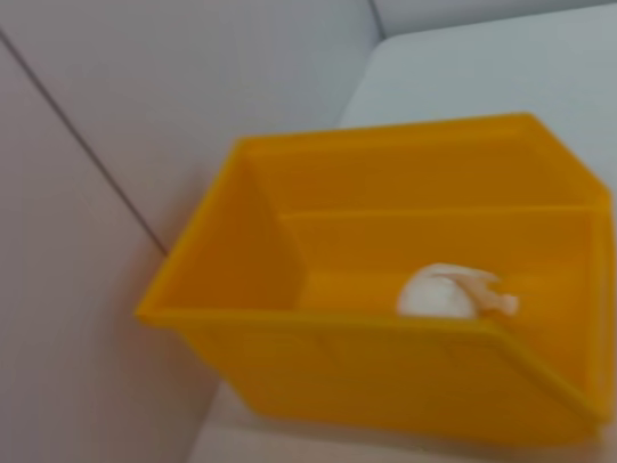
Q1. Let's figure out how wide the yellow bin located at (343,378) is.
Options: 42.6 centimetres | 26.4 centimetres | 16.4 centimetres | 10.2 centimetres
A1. 16.4 centimetres

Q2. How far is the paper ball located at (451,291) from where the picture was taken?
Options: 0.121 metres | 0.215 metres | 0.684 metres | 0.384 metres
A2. 0.384 metres

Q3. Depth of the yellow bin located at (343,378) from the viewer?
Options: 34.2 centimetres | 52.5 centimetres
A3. 34.2 centimetres

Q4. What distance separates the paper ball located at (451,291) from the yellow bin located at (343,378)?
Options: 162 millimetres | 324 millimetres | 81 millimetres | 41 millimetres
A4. 81 millimetres

